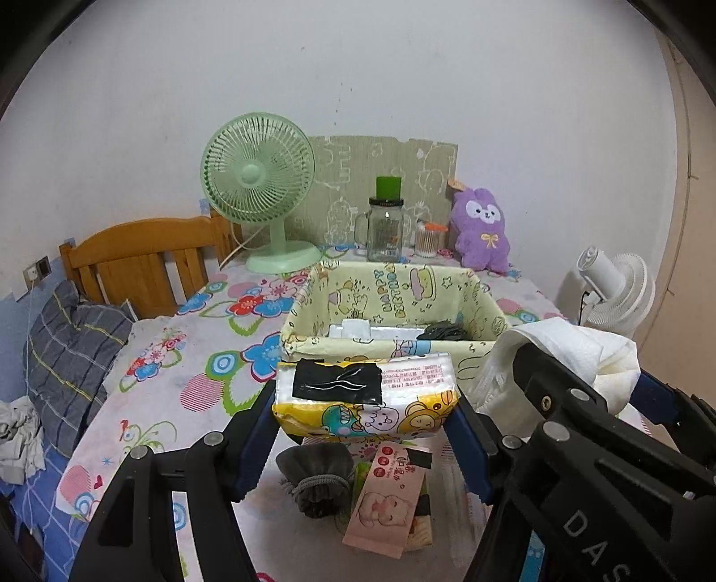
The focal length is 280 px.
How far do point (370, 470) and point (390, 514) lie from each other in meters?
0.038

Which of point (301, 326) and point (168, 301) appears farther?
point (168, 301)

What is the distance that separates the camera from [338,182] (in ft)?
2.050

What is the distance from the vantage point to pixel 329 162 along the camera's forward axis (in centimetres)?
59.8

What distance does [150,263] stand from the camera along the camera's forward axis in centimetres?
68.5

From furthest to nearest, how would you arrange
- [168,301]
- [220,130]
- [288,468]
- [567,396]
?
[168,301] > [220,130] > [288,468] > [567,396]

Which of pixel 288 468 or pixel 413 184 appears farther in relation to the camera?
pixel 413 184

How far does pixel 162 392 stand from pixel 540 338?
1.191 ft

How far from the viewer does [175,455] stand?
0.207ft

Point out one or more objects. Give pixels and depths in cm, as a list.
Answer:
- cotton-swab cup (428,240): 61.5 cm
- yellow cartoon tissue pack (365,396): 9.8 cm
- green fan (260,197): 42.9 cm
- yellow cartoon fabric basket (475,291): 29.6 cm
- wooden chair (134,260): 67.2 cm
- grey drawstring pouch (316,479): 16.2 cm

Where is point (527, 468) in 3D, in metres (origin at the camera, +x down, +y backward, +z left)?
(0.036, -0.047, -0.038)

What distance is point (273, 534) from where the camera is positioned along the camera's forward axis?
0.150m

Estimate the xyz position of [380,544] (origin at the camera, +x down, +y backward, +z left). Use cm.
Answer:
(14.8, -13.0, -1.3)

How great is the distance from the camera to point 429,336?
0.959 ft

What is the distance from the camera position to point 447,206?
64.9 cm

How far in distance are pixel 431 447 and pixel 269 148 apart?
1.580 ft

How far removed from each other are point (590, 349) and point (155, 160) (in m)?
0.955

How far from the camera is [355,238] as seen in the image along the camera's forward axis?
699 mm
